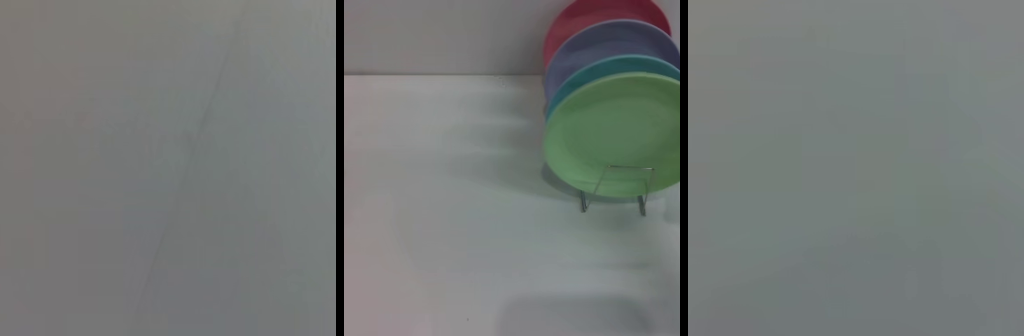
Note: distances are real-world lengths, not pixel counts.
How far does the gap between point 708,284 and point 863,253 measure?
81 mm

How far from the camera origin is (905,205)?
422mm

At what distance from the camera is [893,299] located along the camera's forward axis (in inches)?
16.72

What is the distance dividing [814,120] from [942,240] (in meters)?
0.085

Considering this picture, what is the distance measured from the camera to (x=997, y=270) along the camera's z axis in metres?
0.413

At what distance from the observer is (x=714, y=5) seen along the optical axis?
1.420ft

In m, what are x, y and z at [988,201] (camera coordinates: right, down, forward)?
(0.063, 0.016, 0.413)

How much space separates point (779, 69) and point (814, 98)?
2.2 cm

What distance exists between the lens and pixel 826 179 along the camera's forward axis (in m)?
0.429

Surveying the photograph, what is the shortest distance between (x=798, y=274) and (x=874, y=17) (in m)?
0.131

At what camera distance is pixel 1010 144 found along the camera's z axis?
0.411 m

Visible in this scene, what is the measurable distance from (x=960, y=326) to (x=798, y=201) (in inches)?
3.95

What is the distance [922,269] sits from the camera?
1.382 ft

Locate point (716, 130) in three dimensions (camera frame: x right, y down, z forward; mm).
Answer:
(-69, -18, 437)

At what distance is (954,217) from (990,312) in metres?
0.049

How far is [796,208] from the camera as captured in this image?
43.2 centimetres

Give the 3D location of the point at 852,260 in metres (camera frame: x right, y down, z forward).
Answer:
(-0.001, 0.045, 0.428)

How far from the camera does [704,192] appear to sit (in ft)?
1.446
